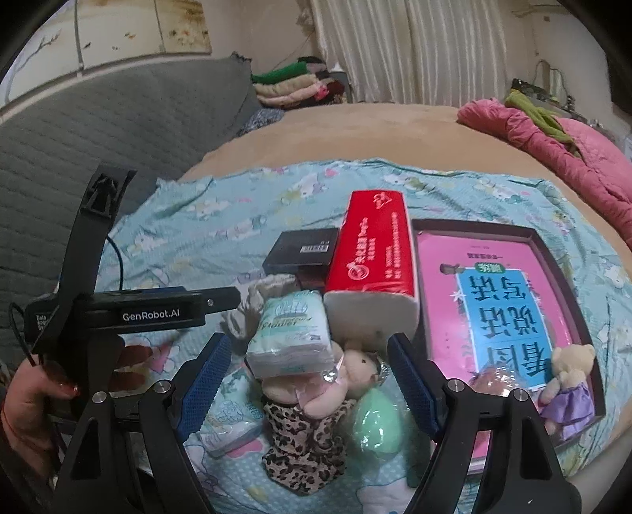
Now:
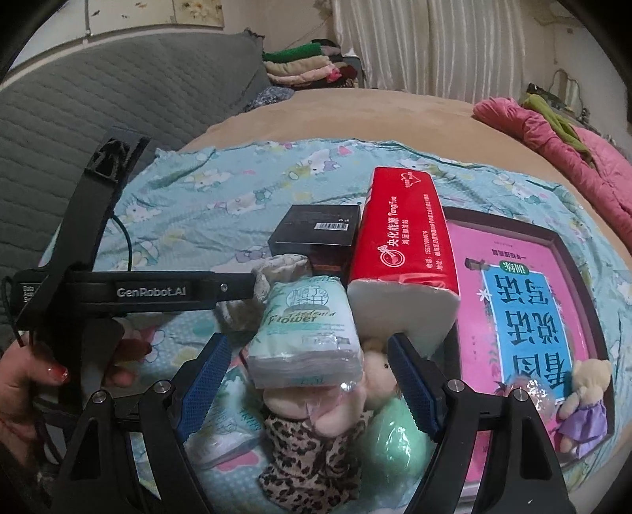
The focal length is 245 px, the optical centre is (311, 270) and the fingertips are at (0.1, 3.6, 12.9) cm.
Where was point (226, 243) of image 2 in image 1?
[228, 267]
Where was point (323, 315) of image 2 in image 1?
[302, 320]
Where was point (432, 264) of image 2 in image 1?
[391, 274]
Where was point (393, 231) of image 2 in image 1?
[361, 249]
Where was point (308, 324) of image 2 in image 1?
[291, 327]
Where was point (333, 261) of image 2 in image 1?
[318, 277]
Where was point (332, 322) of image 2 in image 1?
[308, 325]
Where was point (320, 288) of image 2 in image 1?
[301, 300]
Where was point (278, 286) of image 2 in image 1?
[270, 301]
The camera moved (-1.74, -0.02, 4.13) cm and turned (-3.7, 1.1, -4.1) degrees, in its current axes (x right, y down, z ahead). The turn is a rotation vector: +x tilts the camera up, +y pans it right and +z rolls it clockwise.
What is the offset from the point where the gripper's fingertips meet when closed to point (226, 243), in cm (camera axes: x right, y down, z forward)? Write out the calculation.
In image 1: (228, 267)
Lens distortion: small
Without the rotation = (228, 267) rotated by (3.7, -1.1, 4.1) degrees = (223, 245)
Shift in x = 223 − 226 = -3 px, too small to triangulate
Depth by eye ≈ 30.9 cm
Right of the camera ≈ -11.3 cm
Down from the camera ≈ -3.6 cm
From the fingertips = (right, down, depth) − fingertips = (-11.3, -3.6, 30.9) − (0.1, 3.6, 12.9) = (-11.4, -7.2, 18.0) cm
Between the fingers? no
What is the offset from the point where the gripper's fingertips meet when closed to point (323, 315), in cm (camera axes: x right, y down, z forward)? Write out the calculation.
In image 1: (302, 320)
Lens distortion: small
Without the rotation = (302, 320) rotated by (3.7, -1.1, 4.1) degrees = (294, 303)
Shift in x = 294 − 323 = -29 px
Pixels from centre = 294 − 311 = -17 px
Depth = (focal length × move right − pixels from centre × move ahead) ÷ shift = (245 × (-1.74) − (-17) × 4.13) ÷ (-29) = (-426.3 − (-70.21)) ÷ (-29) = -356.09 ÷ (-29) = 12.3 cm
Right of the camera = (x − centre x) × depth ÷ focal length = (323 − 311) × 12.3 ÷ 245 = 0.6 cm
Down from the camera = (y − centre y) × depth ÷ focal length = (315 − 270) × 12.3 ÷ 245 = 2.3 cm
From the fingertips = (right, down, depth) − fingertips = (0.6, 2.3, 12.3) − (0.1, 3.6, 12.9) = (0.5, -1.3, -0.6) cm
Between the fingers? maybe
